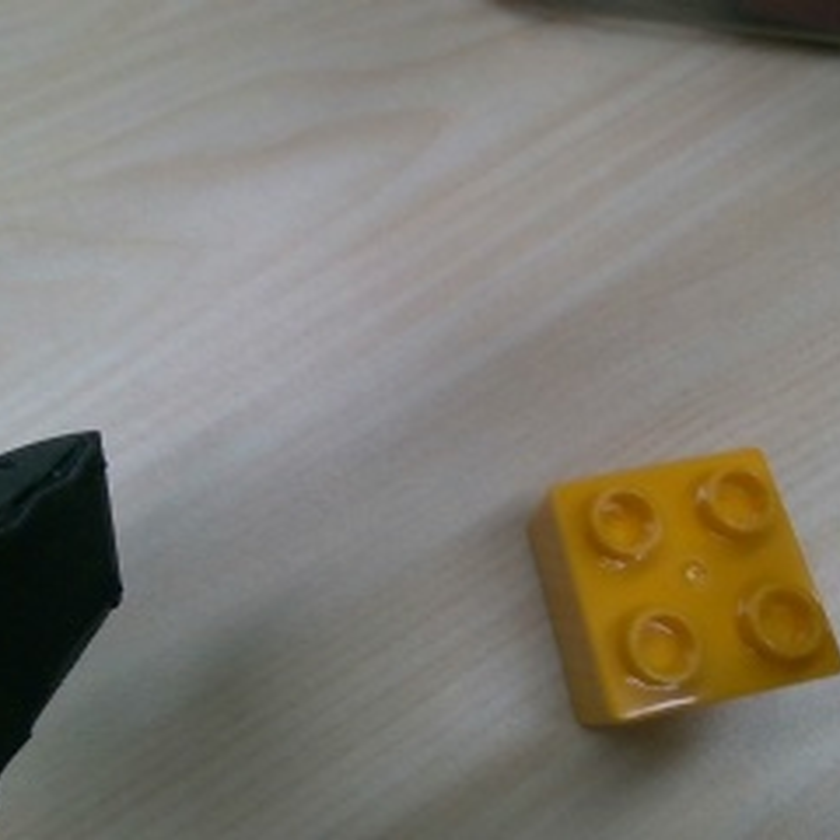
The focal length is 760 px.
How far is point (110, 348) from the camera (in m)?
0.132
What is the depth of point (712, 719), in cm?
11.2
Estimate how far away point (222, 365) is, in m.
0.131
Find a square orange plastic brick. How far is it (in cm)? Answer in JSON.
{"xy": [687, 610], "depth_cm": 10.2}
